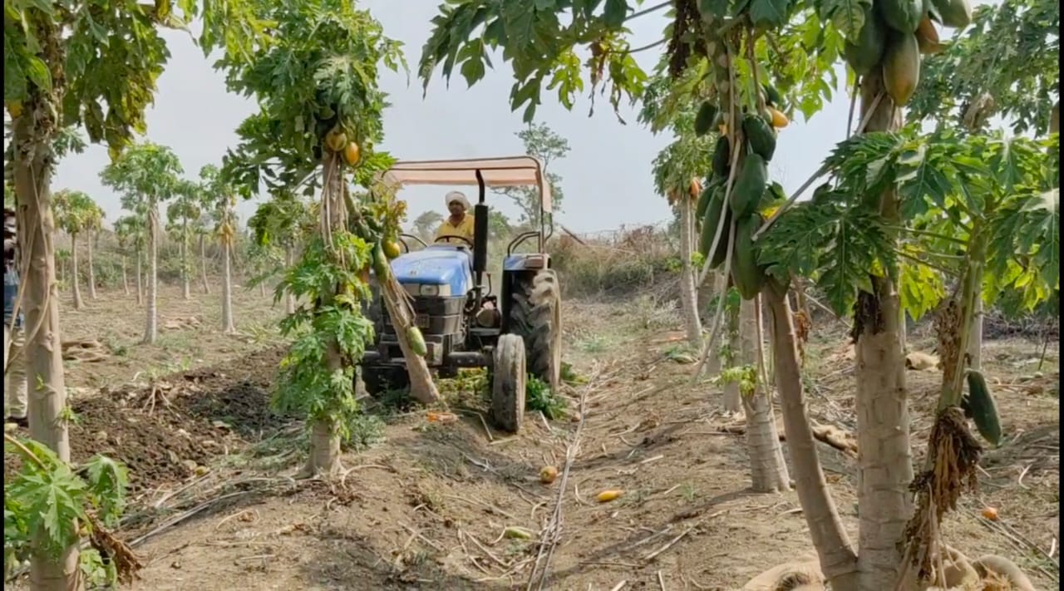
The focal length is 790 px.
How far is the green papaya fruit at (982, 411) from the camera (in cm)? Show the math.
Opposite edges: (966, 369), (997, 445)
Real span ≈ 24.8 cm
Span in pixels = √((997 − 966)² + (445 − 369)²) = 82 px
Depth = focal length × real span / span in pixels = 790 × 24.8 / 82 = 238.9 cm
